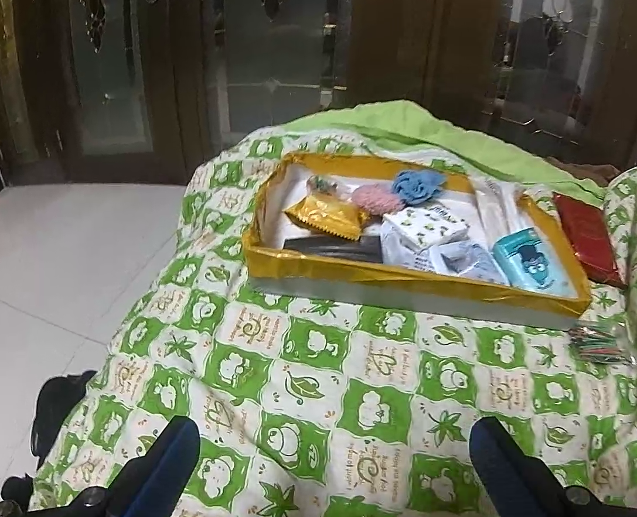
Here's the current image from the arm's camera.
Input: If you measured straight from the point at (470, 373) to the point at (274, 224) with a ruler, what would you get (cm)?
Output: 22.1 cm
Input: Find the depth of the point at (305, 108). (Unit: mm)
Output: 1155 mm
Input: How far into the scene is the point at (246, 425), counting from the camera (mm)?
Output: 200 mm
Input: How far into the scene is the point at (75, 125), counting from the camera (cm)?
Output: 140.1 cm
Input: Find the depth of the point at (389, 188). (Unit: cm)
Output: 35.5 cm
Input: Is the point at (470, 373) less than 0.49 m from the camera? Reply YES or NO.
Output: YES
